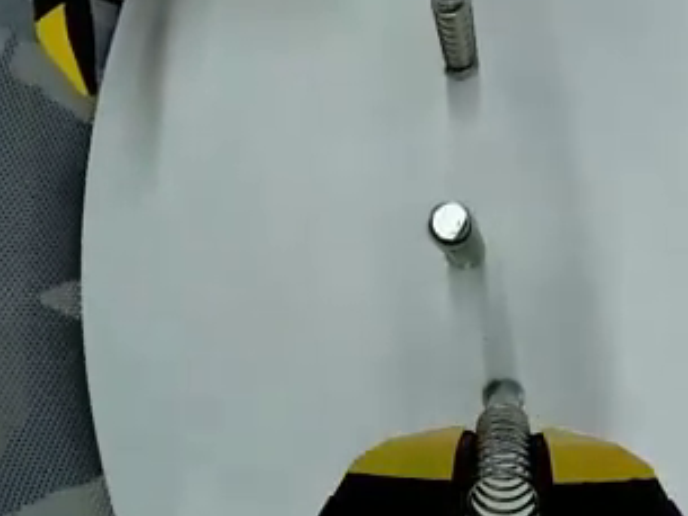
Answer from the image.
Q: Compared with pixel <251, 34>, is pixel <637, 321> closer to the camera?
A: Yes.
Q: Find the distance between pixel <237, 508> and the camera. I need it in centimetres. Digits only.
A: 22.0
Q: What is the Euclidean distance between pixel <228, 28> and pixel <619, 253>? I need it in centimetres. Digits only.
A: 24.7
